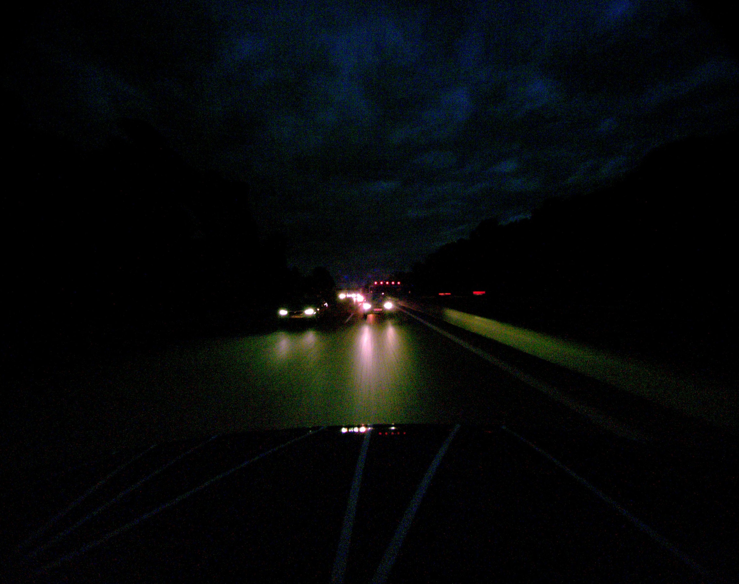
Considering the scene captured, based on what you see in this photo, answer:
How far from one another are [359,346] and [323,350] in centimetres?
110

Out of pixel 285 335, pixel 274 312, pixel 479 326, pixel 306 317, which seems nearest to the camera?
pixel 479 326

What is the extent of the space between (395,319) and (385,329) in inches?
140

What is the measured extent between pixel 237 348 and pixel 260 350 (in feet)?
3.39

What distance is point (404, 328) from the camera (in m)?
11.6

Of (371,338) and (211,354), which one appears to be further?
(371,338)

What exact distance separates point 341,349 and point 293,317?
6098 millimetres

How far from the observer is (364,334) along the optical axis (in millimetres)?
10194

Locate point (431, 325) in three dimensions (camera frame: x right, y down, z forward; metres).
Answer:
(2.83, 1.44, 12.19)

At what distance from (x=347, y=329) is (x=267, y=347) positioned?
409cm

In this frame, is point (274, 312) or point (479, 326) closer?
point (479, 326)

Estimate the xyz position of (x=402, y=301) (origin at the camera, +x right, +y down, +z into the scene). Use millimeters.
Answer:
(3694, 746, 30149)

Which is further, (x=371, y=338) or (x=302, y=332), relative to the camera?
(x=302, y=332)

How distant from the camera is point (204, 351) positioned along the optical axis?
26.0ft

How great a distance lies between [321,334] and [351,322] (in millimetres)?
4058

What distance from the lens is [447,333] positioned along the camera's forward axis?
9.89 meters

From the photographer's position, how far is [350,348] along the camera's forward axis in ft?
25.4

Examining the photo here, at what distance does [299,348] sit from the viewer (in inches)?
313

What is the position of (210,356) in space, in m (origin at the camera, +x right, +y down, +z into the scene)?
(-4.52, 1.72, 7.32)

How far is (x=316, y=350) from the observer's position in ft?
25.2

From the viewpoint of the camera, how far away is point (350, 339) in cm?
932

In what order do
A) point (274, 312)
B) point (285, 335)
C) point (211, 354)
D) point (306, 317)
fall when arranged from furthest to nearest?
point (274, 312)
point (306, 317)
point (285, 335)
point (211, 354)

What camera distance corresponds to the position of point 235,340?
973 cm
